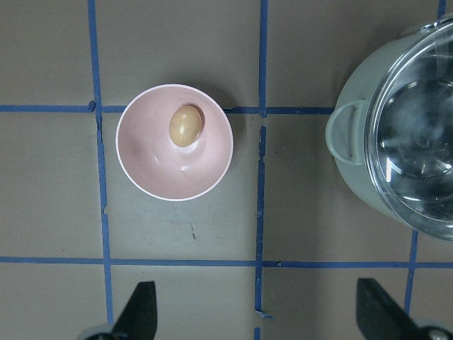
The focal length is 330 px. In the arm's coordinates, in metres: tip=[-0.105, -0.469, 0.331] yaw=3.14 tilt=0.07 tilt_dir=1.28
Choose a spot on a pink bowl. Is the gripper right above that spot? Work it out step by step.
Pink bowl: at (168, 171)
Where the gripper would land: (241, 171)
Offset right in the picture ≈ -0.105 m
Offset up in the picture ≈ 0.003 m
Picture right, in the arm's axes = (cos(yaw), sin(yaw)) = (cos(3.14), sin(3.14)) = (-1.000, 0.002)
Picture up, in the arm's axes = (-sin(yaw), cos(yaw)) = (-0.002, -1.000)
Move = offset right × picture right + offset up × picture up = -0.105 × (-1.000, 0.002) + 0.003 × (-0.002, -1.000) = (0.105, -0.003) m
Goal = tip + move = (-0.105, -0.469) + (0.105, -0.003) = (0.000, -0.472) m
Length of the move = √(0.105² + (-0.003)²) = 0.105 m
Lined up (within 0.02 m)? 0.105 ≥ 0.02, so no
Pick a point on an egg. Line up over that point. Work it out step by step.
Egg: at (185, 129)
Where the gripper would land: (241, 171)
Offset right in the picture ≈ -0.076 m
Offset up in the picture ≈ 0.065 m
Picture right, in the arm's axes = (cos(yaw), sin(yaw)) = (cos(3.14), sin(3.14)) = (-1.000, 0.002)
Picture up, in the arm's axes = (-sin(yaw), cos(yaw)) = (-0.002, -1.000)
Move = offset right × picture right + offset up × picture up = -0.076 × (-1.000, 0.002) + 0.065 × (-0.002, -1.000) = (0.076, -0.065) m
Goal = tip + move = (-0.105, -0.469) + (0.076, -0.065) = (-0.029, -0.534) m
Length of the move = √(0.076² + (-0.065)²) = 0.100 m
Lined up to begin with (within 0.02 m)? 0.100 ≥ 0.02, so no
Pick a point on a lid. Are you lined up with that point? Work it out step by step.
Lid: at (409, 123)
Where the gripper would land: (241, 171)
Offset right in the picture ≈ 0.223 m
Offset up in the picture ≈ 0.069 m
Picture right, in the arm's axes = (cos(yaw), sin(yaw)) = (cos(3.14), sin(3.14)) = (-1.000, 0.002)
Picture up, in the arm's axes = (-sin(yaw), cos(yaw)) = (-0.002, -1.000)
Move = offset right × picture right + offset up × picture up = 0.223 × (-1.000, 0.002) + 0.069 × (-0.002, -1.000) = (-0.223, -0.069) m
Goal = tip + move = (-0.105, -0.469) + (-0.223, -0.069) = (-0.328, -0.538) m
Length of the move = √((-0.223)² + (-0.069)²) = 0.233 m
Lined up (within 0.02 m)? 0.233 ≥ 0.02, so no
